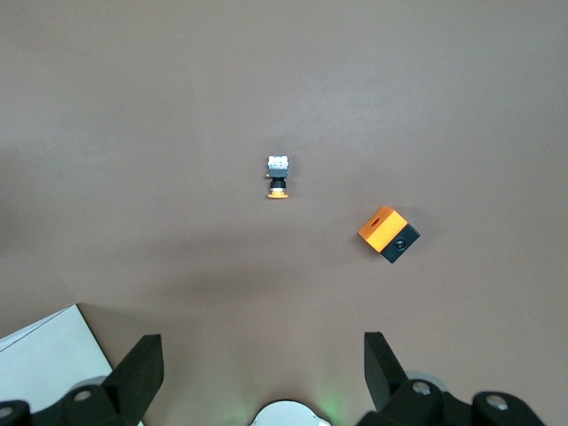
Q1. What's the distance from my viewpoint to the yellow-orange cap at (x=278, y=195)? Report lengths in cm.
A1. 62.8 centimetres

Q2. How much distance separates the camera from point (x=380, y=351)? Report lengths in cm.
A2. 13.0 centimetres

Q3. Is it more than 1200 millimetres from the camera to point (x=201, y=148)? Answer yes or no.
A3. no

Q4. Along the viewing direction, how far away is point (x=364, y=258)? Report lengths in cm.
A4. 66.9 centimetres

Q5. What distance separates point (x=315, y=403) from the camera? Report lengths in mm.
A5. 719 millimetres

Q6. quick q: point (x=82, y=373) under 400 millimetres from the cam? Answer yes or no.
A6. no

